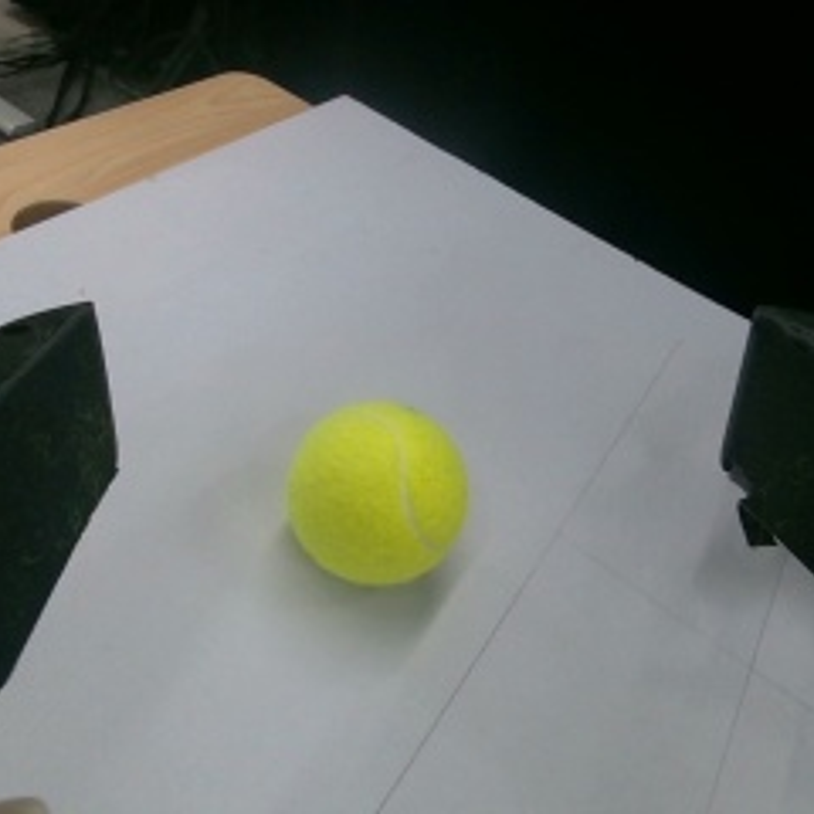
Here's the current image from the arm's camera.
viewer distance to the tennis ball at (374, 476):
24.1 cm.
the tennis ball at (374, 476) span across:
6.1 cm.
